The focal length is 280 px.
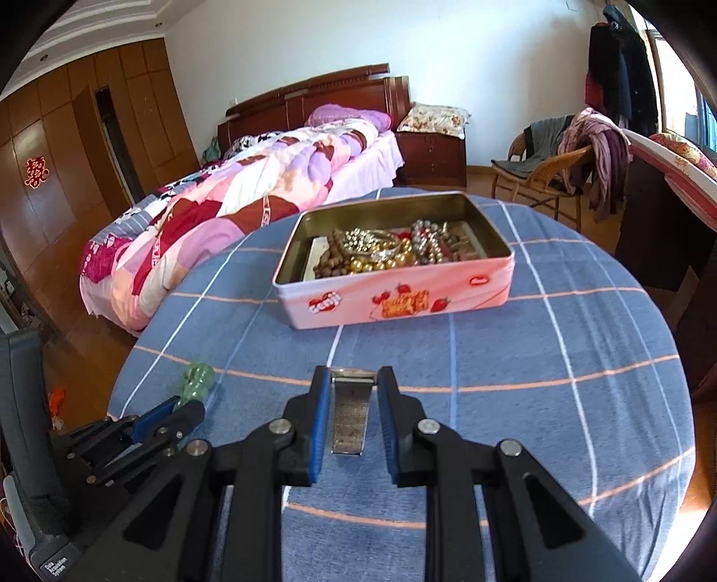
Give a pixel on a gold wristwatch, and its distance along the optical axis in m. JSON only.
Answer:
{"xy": [351, 413], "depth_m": 0.121}

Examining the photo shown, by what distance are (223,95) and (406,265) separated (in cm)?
335.1

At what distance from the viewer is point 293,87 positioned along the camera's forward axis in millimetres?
1895

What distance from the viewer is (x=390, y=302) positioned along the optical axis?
0.21 meters

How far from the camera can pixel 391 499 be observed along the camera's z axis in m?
0.12

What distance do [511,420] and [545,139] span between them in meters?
1.49

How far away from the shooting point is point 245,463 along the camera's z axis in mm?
61

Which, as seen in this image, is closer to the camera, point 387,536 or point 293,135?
point 387,536

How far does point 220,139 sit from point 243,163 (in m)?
1.94

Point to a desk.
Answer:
[663,210]

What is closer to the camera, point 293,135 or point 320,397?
point 320,397

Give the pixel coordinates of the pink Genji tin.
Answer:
(395,264)

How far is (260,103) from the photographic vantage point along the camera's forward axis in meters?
2.08

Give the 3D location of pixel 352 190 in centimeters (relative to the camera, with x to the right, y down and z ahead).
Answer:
(1.2, -52.3, 116.7)

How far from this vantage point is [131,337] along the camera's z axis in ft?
4.22

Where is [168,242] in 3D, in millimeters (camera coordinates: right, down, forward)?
(-585, -202, 726)

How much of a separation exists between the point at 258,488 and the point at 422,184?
7.428ft

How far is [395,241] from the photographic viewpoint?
0.897 ft

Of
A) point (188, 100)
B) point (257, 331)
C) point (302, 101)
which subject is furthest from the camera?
point (188, 100)

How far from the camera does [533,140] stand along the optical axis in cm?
98.7
